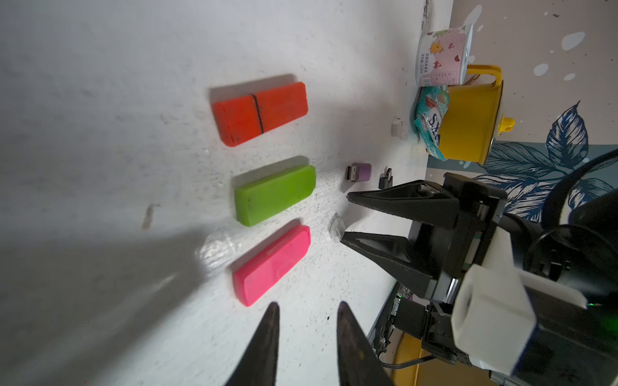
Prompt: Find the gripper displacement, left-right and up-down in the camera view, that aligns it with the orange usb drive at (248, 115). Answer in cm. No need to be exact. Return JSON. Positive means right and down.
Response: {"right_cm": -3, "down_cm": -7}

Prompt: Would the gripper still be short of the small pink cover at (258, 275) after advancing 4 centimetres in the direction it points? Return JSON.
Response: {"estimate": false}

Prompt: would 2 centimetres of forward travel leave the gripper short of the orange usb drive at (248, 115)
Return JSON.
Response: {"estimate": true}

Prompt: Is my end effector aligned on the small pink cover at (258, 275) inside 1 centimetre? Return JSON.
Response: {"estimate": false}

